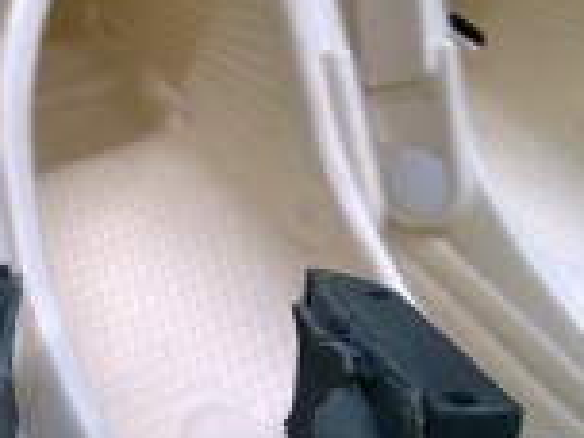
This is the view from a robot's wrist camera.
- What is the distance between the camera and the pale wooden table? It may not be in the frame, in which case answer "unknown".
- unknown
- Give me the depth of the spot at (420, 255).
- The camera is separated from the spot at (420, 255) by 0.201 m.
- At what distance from the camera does the spot at (117, 197) appear?
- The image puts the spot at (117, 197) at a depth of 0.188 m.
